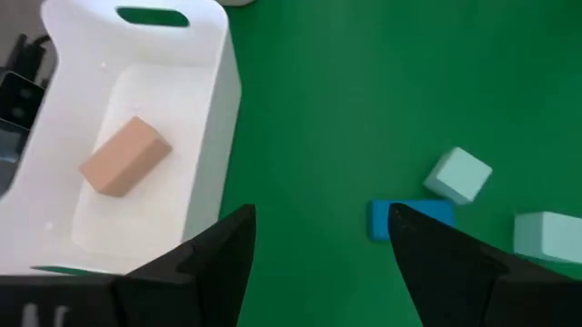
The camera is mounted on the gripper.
<question>how long is the tan block actually, not in the image</question>
<answer>Physically, the tan block is about 0.062 m in length.</answer>
<question>How wide do my fingers need to spread to hold the tan block?</question>
<answer>Edge to edge, the tan block spans 0.040 m.</answer>
<question>Which one is more in the foreground, the mid-table blocks or the white tray?</question>
<answer>Depth-wise, of the mid-table blocks and the white tray, the nearer is the mid-table blocks.</answer>
<question>What depth does the camera see the tan block at?</question>
<answer>In this image, the depth of the tan block is roughly 0.223 m.</answer>
